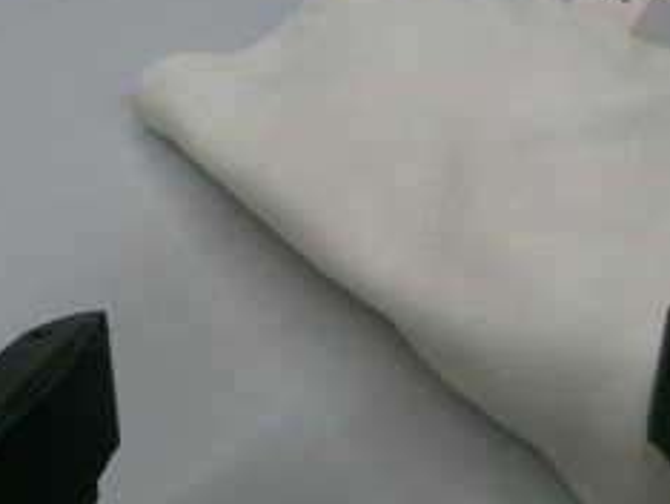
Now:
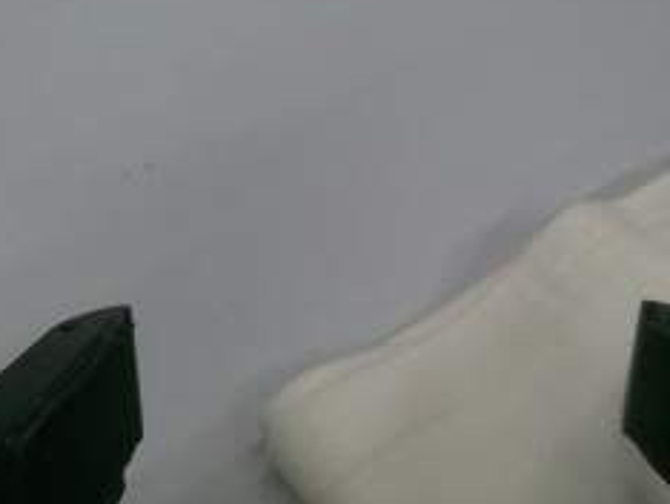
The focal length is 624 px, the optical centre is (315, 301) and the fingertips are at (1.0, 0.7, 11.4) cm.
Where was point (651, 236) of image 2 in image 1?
out of view
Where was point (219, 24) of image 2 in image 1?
out of view
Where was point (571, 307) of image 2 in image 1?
[343, 33]
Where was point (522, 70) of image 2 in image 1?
out of view
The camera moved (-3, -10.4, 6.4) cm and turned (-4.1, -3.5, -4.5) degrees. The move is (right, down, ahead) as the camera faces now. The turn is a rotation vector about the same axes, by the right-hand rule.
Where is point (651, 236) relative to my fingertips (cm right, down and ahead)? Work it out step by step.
In image 1: out of view, so can't triangulate
Depth ≈ 13.1 cm
Right of the camera = (x - centre x) · depth / focal length = (651 - 315) · 13.1 / 624 = 7.1 cm
Down from the camera = (y - centre y) · depth / focal length = (236 - 301) · 13.1 / 624 = -1.4 cm
From the fingertips = (right, down, depth) - fingertips = (7.1, -1.4, 13.1) - (1.0, 0.7, 11.4) = (6.1, -2.1, 1.7) cm
If I closed now, would that point be between the fingertips? no
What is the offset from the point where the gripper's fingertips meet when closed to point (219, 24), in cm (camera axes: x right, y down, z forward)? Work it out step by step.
In image 1: out of view, so can't triangulate
Depth ≈ 19.5 cm
Right of the camera = (x - centre x) · depth / focal length = (219 - 315) · 19.5 / 624 = -3.0 cm
Down from the camera = (y - centre y) · depth / focal length = (24 - 301) · 19.5 / 624 = -8.7 cm
From the fingertips = (right, down, depth) - fingertips = (-3.0, -8.7, 19.5) - (1.0, 0.7, 11.4) = (-4.0, -9.4, 8.1) cm
If I closed now, would that point be between the fingertips? no
